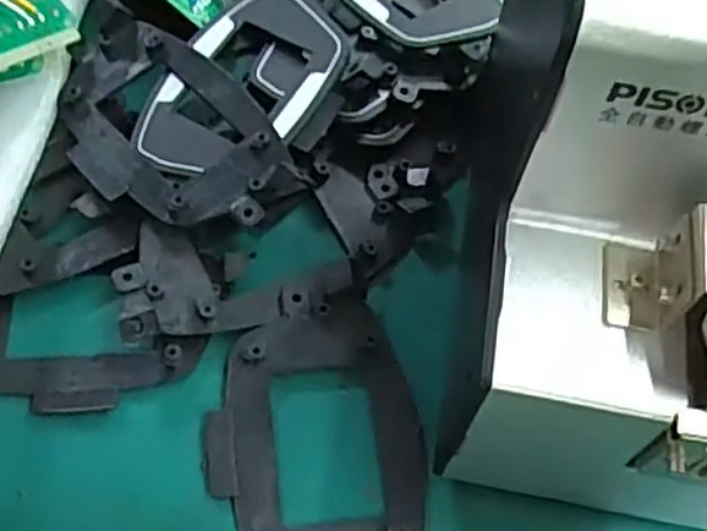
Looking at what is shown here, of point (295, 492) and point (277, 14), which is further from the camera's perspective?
point (277, 14)

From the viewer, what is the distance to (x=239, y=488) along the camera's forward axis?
0.26 metres

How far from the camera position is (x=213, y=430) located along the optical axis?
0.27 metres

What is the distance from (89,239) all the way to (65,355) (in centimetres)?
4.6

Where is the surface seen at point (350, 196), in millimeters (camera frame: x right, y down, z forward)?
(-1, -28, 325)

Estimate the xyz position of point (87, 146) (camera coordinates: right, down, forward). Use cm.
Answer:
(-10.4, -4.6, 30.7)

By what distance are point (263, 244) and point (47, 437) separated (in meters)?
0.10

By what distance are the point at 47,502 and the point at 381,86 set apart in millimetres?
205

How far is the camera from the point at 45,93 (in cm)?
31.6

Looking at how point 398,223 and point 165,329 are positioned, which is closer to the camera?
point 165,329

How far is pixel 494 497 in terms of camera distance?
0.26 m

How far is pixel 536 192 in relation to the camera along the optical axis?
0.754 feet

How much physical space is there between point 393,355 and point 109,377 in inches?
3.96

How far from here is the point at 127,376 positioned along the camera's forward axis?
0.896ft

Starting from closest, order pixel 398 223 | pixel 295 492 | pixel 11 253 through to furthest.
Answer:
pixel 295 492 → pixel 11 253 → pixel 398 223

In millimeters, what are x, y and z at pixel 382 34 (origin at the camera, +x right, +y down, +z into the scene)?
(12, -97, 341)

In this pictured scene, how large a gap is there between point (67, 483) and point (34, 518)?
0.047 ft

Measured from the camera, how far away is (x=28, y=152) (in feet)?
0.97

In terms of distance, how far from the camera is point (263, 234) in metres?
0.31

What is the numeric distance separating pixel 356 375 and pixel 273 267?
0.168 ft

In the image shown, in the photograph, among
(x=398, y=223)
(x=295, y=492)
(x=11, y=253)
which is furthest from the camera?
(x=398, y=223)

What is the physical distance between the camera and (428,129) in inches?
13.18

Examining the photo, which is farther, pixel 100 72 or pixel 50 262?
pixel 100 72
